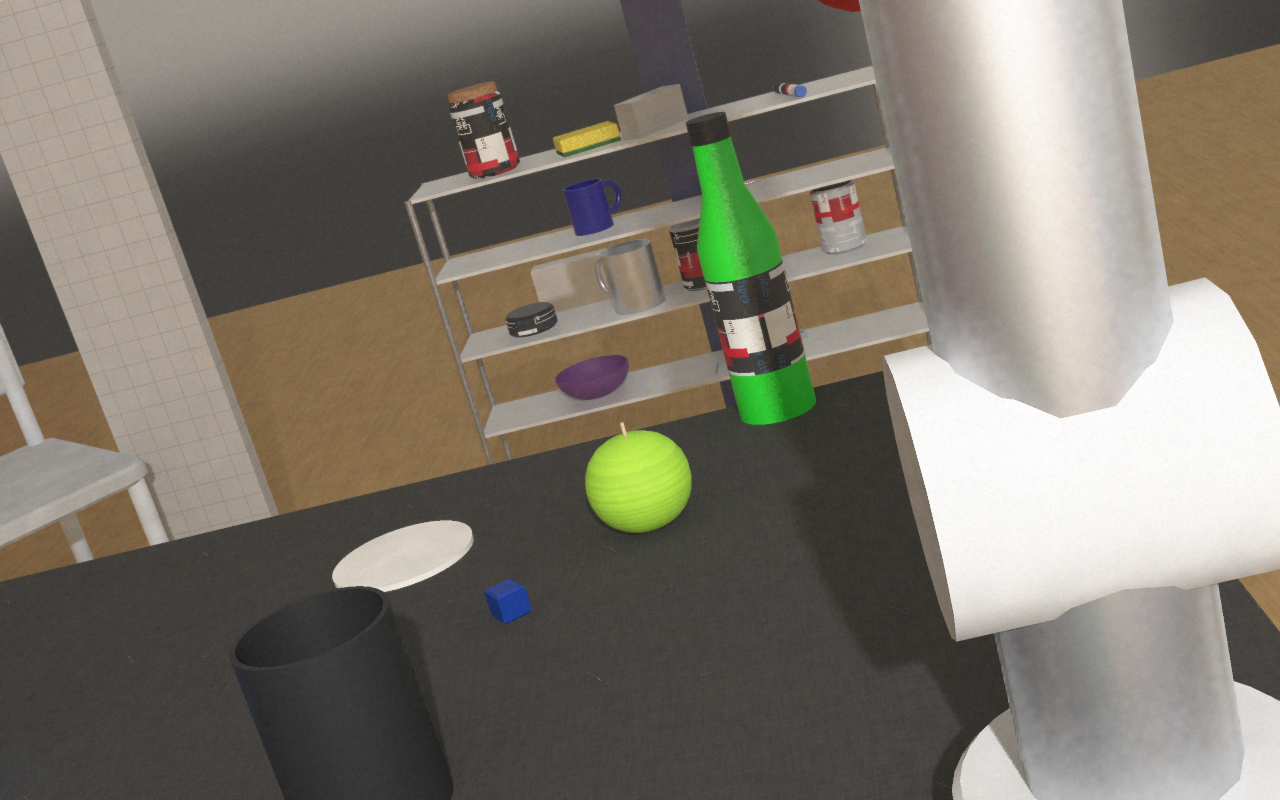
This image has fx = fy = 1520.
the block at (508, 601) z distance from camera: 93.1 centimeters
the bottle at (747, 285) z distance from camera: 110.9 centimeters
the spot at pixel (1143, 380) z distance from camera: 49.9 centimeters
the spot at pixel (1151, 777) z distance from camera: 54.2 centimeters
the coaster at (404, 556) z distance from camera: 107.5 centimeters
